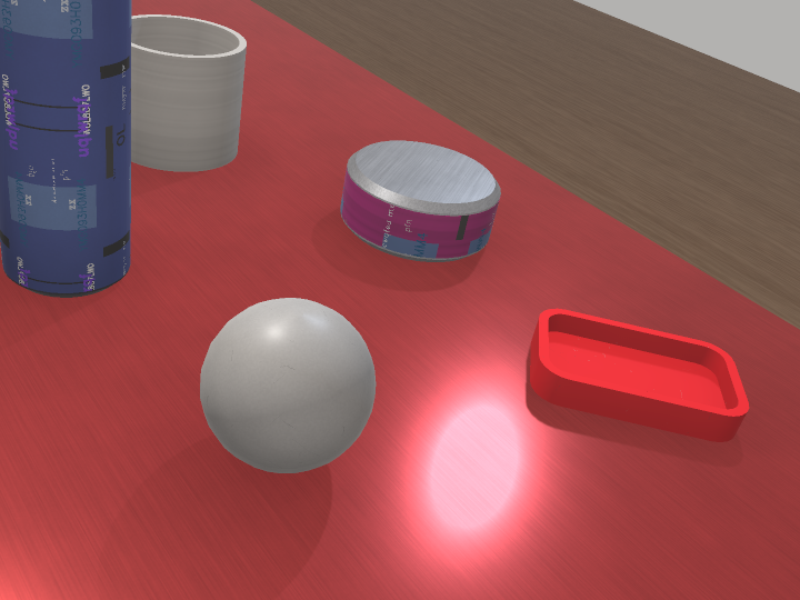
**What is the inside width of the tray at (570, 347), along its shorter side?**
0.047 m.

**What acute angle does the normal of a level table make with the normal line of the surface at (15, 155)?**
90 degrees.

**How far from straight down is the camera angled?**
58 degrees.

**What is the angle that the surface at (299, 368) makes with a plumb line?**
52 degrees.

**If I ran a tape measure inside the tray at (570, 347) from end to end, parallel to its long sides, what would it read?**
0.083 m.

